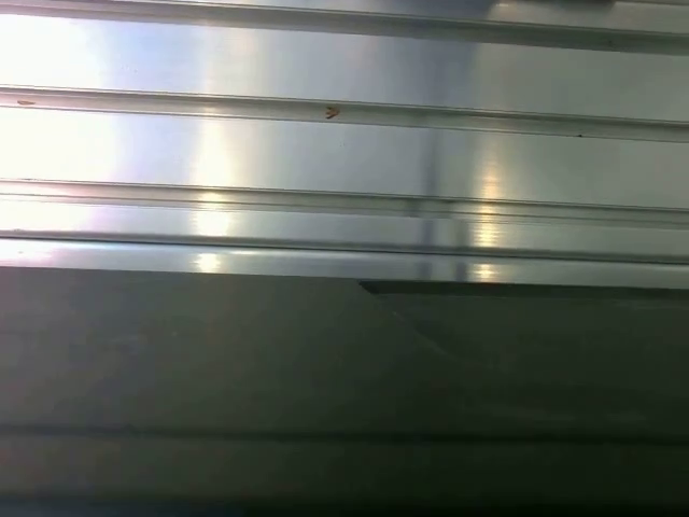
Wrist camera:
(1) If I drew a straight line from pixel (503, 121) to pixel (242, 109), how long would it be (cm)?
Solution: 11.8
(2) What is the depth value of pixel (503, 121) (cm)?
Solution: 19.4
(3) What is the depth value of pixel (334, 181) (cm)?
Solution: 19.4
